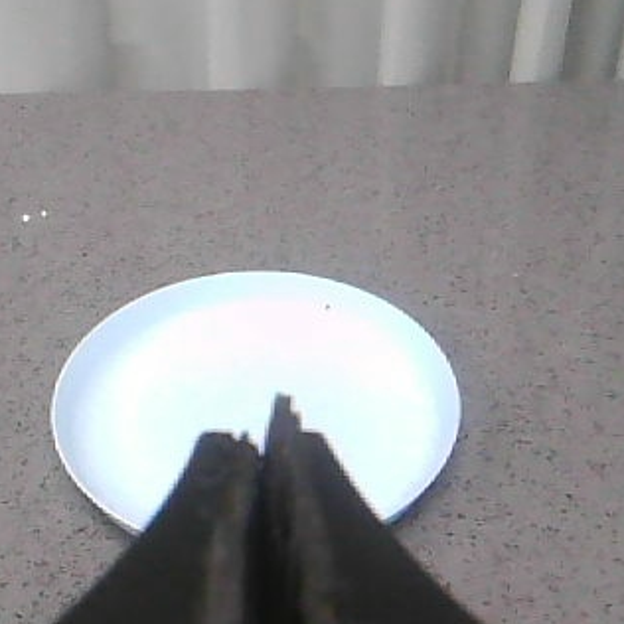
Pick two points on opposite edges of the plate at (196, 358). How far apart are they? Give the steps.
Physical span ≈ 18.3 cm
Edge pixels: (53, 407), (457, 388)
Span in the image = √((457 − 53)² + (407 − 388)²) = 404 px
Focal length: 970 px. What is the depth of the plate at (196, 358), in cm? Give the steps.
Depth = focal length × physical span / span in the image = 970 × 18.3 / 404 = 43.9 cm
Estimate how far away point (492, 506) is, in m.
0.410
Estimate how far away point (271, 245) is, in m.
0.572
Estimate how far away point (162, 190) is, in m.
0.626
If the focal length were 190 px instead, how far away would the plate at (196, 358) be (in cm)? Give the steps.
Depth = focal length × physical span / span in the image = 190 × 18.3 / 404 = 8.6 cm
